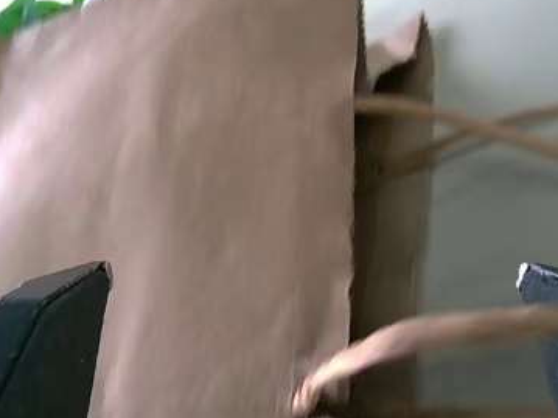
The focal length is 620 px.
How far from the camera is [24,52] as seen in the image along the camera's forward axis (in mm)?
234

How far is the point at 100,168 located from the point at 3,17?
9.90 inches

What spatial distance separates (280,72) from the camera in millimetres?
161

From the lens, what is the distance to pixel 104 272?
103 millimetres

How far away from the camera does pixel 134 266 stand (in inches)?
5.97

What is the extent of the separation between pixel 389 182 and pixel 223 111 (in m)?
0.05

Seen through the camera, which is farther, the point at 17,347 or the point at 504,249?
the point at 504,249

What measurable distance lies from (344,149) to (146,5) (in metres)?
0.10

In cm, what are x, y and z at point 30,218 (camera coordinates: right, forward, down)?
(-7.3, 17.8, 0.3)

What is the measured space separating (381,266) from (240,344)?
0.05m

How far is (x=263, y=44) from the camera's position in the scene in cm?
16.7

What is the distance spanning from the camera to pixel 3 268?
175 mm

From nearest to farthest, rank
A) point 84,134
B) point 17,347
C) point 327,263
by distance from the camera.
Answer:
point 17,347 → point 327,263 → point 84,134

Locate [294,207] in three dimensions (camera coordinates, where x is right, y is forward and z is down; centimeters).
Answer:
(0.3, 14.2, 0.0)

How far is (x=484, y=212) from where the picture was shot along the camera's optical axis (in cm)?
15.7

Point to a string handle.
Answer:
[516, 328]

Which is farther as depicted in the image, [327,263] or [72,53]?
[72,53]

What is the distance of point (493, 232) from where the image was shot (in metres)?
0.15
